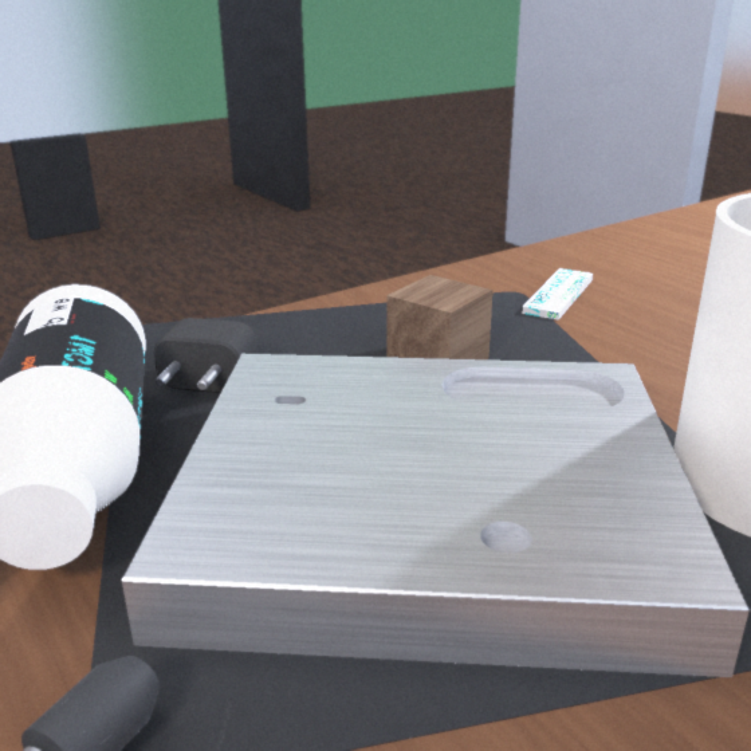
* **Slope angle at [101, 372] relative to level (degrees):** 39
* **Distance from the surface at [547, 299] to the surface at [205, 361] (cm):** 19.9
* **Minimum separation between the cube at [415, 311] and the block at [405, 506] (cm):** 2.3
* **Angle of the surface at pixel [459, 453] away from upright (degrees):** 90
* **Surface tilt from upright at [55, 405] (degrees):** 60
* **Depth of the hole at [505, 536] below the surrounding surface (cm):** 0.5
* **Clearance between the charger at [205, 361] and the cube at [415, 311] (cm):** 6.1
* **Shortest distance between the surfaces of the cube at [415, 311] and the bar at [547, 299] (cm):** 6.1
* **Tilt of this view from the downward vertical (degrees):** 63
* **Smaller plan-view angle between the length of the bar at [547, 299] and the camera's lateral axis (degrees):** 62
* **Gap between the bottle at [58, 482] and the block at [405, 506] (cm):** 1.6
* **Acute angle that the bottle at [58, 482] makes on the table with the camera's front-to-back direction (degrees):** 12
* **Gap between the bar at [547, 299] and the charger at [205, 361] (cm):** 15.3
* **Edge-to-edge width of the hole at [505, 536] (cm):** 1.5
